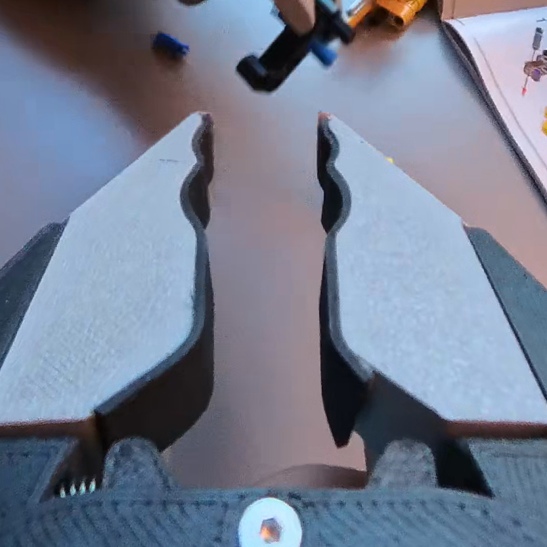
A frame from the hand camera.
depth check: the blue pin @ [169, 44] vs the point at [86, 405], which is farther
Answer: blue pin @ [169, 44]
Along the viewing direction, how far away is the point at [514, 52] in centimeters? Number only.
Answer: 22.4
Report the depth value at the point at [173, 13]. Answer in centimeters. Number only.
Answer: 21.6
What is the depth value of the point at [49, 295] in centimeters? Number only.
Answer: 8.2
